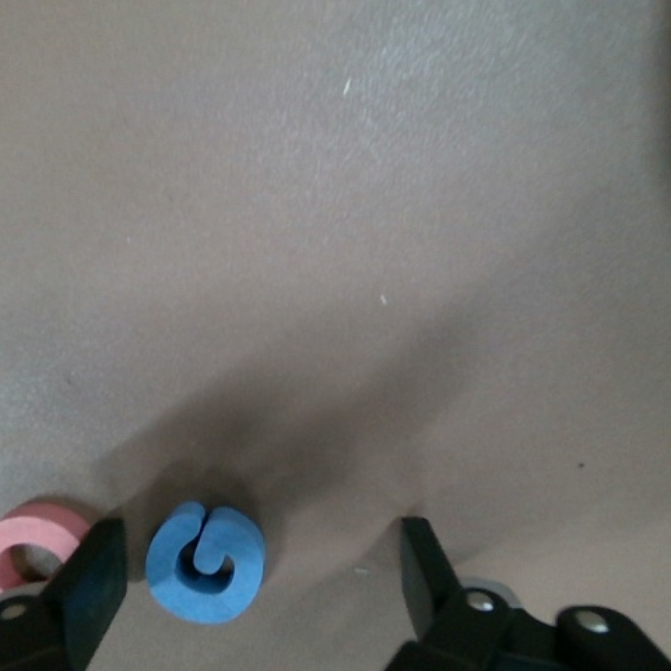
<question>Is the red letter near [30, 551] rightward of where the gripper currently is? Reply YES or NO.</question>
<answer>NO</answer>
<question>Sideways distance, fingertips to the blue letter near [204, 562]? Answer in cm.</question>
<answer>From here, 1.4 cm left.</answer>
